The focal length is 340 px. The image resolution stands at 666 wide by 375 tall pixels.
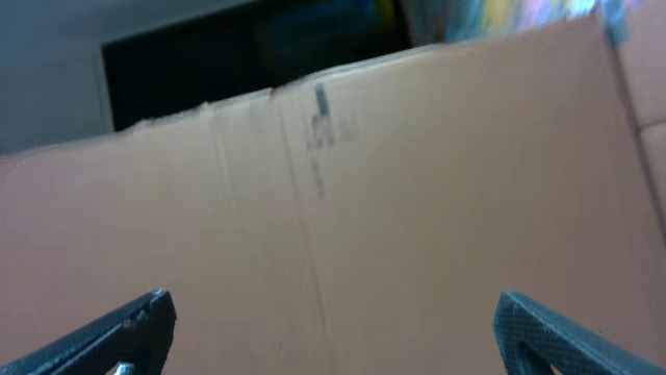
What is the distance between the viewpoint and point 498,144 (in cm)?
67.0

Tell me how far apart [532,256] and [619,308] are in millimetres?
180

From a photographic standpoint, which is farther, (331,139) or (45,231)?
(45,231)

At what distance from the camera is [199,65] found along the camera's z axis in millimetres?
2068

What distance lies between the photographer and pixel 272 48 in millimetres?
2035

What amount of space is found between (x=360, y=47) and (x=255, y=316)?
172.3 centimetres

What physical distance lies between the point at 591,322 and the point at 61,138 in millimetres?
2649

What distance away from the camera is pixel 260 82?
2.041 m

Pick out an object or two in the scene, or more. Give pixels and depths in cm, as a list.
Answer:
- blurred cardboard wall (417, 208): 67.8 cm

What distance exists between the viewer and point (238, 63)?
2.051 metres

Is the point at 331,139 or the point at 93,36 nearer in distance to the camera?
the point at 331,139

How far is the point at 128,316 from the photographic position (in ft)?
0.249

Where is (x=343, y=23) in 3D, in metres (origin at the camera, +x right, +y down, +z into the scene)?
(0.083, -0.965, 1.997)

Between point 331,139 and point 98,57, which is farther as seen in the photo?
point 98,57

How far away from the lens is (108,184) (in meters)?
0.744

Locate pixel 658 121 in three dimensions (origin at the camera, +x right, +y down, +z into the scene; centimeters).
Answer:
(61.0, -12.0, 62.2)

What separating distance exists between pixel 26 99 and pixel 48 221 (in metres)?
1.938

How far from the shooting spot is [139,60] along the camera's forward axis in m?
2.090
